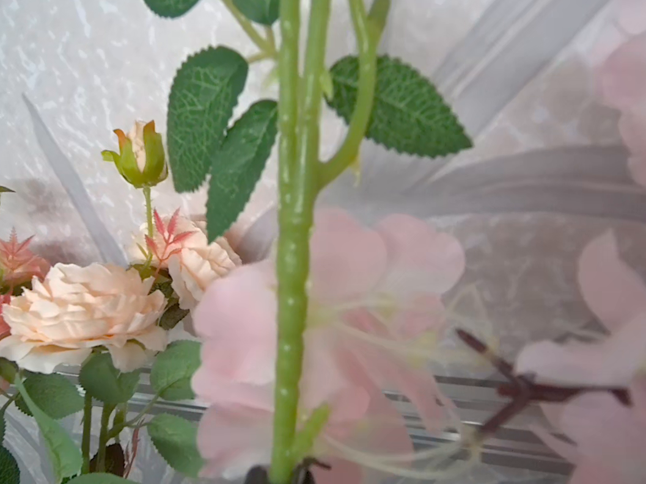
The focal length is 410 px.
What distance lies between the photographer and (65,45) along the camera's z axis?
0.253 m

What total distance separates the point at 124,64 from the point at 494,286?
0.869 ft

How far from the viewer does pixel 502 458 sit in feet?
1.027

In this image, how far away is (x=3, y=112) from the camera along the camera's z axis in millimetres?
280

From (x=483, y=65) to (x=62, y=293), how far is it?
227 millimetres

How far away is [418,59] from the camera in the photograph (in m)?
0.225

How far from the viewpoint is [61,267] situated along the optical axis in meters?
0.178

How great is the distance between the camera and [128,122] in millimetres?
267

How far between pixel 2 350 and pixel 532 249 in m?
0.274

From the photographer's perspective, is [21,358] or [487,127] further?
[487,127]

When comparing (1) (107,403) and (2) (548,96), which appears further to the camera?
(2) (548,96)

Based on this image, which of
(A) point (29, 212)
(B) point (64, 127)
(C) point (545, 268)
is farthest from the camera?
(A) point (29, 212)

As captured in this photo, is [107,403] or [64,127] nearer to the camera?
[107,403]

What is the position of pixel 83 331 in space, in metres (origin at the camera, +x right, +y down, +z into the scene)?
(-0.103, 0.036, 0.165)

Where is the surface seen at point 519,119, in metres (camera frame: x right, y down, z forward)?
(0.099, -0.059, 0.228)

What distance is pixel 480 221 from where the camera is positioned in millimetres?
252

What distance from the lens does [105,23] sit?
24.3cm

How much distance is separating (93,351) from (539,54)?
0.819 feet

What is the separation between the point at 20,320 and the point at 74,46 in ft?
0.581

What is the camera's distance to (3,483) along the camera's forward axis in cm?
20.7

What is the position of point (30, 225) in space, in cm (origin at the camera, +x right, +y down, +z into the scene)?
(-24.3, -1.3, 31.6)

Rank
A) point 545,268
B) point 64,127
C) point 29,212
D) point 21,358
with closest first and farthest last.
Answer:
point 21,358 → point 545,268 → point 64,127 → point 29,212

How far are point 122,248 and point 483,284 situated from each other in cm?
25.8
